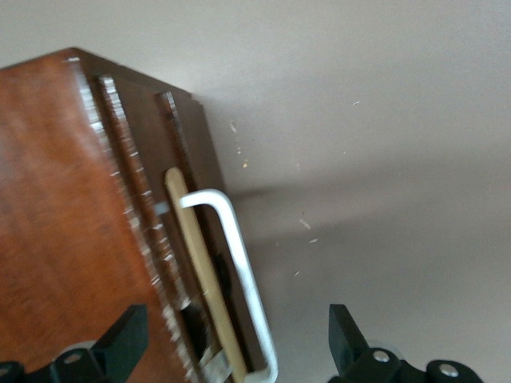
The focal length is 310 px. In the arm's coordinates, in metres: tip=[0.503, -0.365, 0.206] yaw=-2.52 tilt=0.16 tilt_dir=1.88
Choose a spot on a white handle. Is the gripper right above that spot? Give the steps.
White handle: pixel (211, 197)
Where the gripper would land: (247, 262)
Error right in the picture ~ -0.024 m
Error up in the picture ~ 0.048 m
Picture right, in the arm's axes = (cos(yaw), sin(yaw)) = (cos(-2.52), sin(-2.52)) = (-0.813, -0.582)
Picture up, in the arm's axes = (-sin(yaw), cos(yaw)) = (0.582, -0.813)
Move = error right * picture right + error up * picture up = -0.024 * (-0.813, -0.582) + 0.048 * (0.582, -0.813) = (0.047, -0.025) m
Target = tip + move = (0.503, -0.365) + (0.047, -0.025) = (0.550, -0.390) m
Distance to move = sqrt(0.047**2 + (-0.025)**2) = 0.053 m
Lined up (within 0.02 m)? 0.053 >= 0.02, so no
